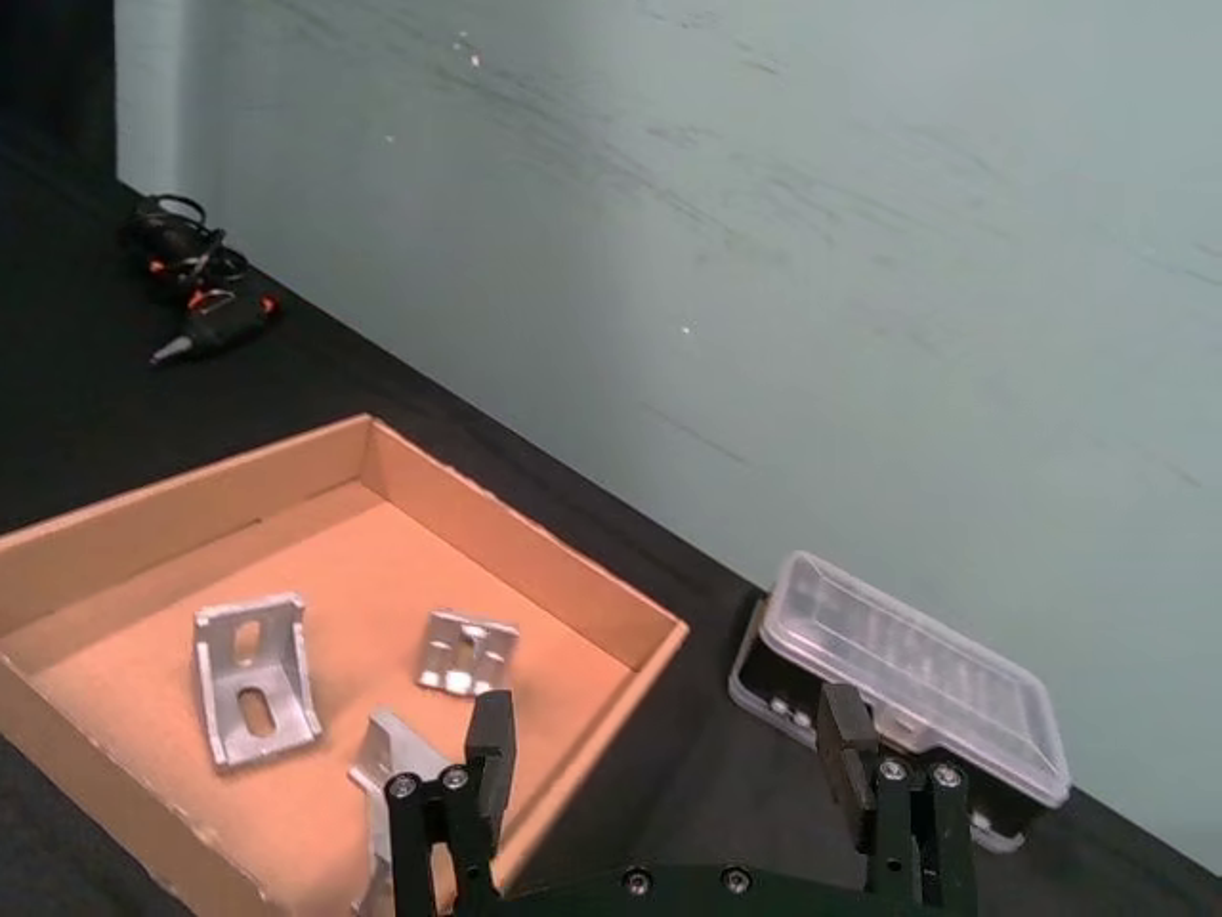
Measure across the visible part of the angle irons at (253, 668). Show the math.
Physical size ≈ 5.5 cm
Edges: (244, 604), (267, 758)
Apparent size = √((267 - 244)² + (758 - 604)²) = 156 px
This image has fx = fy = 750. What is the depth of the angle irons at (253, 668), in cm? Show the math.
Depth = focal length · physical size / apparent size = 750 · 5.5 / 156 = 26.4 cm
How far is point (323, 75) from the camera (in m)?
0.850
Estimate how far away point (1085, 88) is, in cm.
53.7
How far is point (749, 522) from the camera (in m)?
0.761
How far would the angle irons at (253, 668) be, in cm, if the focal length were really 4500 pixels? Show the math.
Depth = focal length · physical size / apparent size = 4500 · 5.5 / 156 = 158.7 cm
